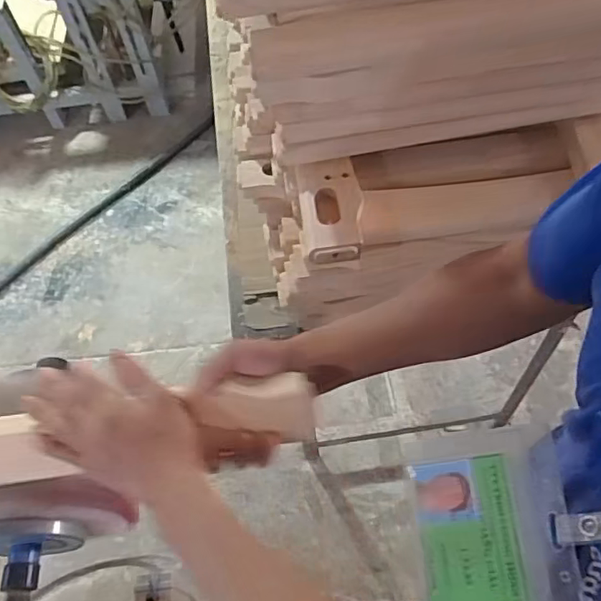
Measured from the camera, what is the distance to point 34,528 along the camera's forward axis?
60.4 centimetres

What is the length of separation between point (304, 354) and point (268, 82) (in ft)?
0.990

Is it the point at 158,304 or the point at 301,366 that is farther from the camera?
the point at 158,304

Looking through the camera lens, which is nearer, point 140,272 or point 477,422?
point 477,422

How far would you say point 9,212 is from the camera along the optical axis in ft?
6.930

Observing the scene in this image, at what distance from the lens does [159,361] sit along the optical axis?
5.546 feet

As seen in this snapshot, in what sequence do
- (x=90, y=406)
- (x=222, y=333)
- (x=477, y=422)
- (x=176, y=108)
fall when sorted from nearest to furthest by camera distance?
(x=90, y=406)
(x=477, y=422)
(x=222, y=333)
(x=176, y=108)

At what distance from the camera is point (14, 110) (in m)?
2.293

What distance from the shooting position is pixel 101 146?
2.275 meters

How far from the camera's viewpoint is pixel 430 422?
1.444 meters

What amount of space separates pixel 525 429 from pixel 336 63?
1.172 meters

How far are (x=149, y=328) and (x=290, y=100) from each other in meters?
1.271

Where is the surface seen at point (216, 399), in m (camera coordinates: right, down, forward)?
(-0.078, 0.091, 0.519)

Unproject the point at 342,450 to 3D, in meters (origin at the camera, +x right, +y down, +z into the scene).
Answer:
(0.115, 0.411, 1.550)

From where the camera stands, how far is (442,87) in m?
0.646

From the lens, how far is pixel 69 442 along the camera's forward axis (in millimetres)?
530

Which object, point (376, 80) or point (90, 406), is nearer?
point (90, 406)

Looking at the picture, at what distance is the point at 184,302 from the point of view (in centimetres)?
183.6

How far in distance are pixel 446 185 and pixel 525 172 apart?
10.6 cm

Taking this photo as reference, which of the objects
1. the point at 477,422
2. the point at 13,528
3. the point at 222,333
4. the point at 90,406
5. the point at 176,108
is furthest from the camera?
the point at 176,108

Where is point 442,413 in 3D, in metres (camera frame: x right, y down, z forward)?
(0.365, 0.290, 1.449)

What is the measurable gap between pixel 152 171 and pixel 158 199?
0.429 ft

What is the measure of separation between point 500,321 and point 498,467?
0.250 m
